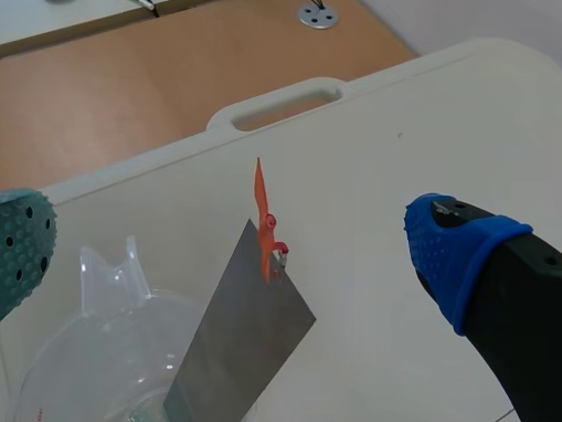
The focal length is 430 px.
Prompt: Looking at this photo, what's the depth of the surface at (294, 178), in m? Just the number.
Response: 0.327

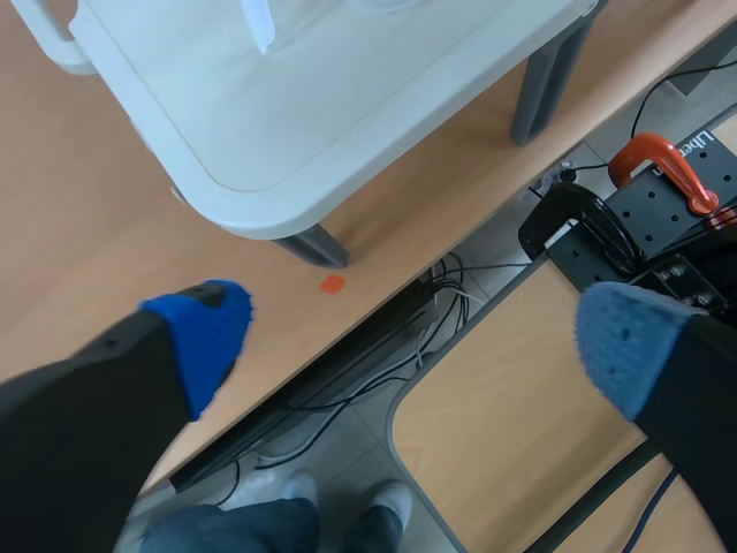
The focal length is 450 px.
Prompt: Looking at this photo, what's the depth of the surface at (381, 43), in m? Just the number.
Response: 0.270

